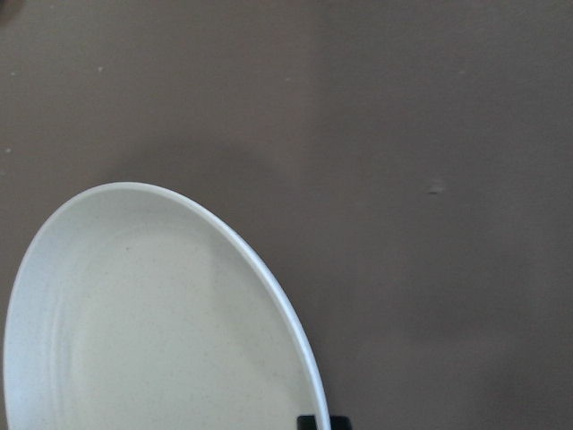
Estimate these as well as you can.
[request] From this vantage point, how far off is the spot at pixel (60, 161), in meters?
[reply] 0.265 meters
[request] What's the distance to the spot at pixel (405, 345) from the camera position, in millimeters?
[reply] 188 millimeters
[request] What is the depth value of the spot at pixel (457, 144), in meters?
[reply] 0.175 meters
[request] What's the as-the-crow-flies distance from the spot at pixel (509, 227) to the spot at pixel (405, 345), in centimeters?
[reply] 6.9 centimeters
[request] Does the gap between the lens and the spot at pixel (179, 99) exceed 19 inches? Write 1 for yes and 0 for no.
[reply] 0
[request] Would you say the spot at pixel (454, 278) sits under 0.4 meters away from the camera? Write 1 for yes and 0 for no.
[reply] 1
